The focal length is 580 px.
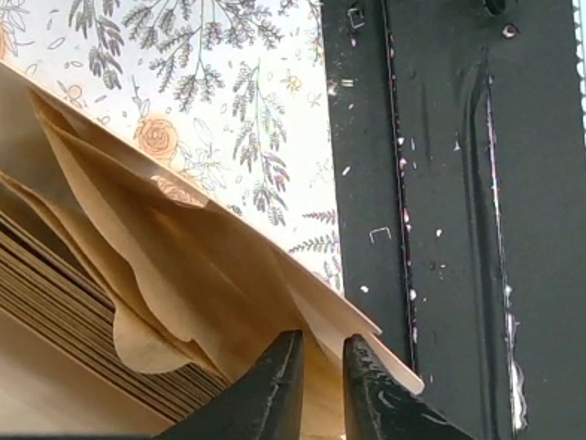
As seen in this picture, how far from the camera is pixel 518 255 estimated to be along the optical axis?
1.196ft

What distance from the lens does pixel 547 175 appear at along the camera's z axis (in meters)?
0.37

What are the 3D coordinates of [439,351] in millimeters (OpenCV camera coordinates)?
(95, 85, 367)

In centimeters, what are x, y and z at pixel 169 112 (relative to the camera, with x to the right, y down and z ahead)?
(-8.1, -7.0, 39.7)

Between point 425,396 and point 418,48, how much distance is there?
22.5cm

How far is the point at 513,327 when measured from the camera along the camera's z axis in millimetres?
361

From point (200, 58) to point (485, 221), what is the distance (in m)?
0.21

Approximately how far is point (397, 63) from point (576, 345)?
0.706 ft

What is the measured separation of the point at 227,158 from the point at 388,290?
13.7cm

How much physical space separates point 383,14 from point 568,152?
0.15 meters

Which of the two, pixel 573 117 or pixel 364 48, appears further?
pixel 364 48

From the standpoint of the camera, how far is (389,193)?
0.39 m

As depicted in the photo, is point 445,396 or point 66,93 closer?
point 445,396

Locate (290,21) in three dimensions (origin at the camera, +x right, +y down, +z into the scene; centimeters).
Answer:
(-0.1, -12.9, 39.3)

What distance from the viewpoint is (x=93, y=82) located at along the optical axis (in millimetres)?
403

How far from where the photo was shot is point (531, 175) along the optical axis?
367 millimetres

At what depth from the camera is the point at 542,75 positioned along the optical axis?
0.37m

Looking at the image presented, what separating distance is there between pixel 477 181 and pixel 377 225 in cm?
7.0

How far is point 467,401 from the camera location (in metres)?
0.36

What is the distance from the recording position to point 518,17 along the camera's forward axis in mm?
373

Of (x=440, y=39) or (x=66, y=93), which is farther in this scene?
(x=66, y=93)
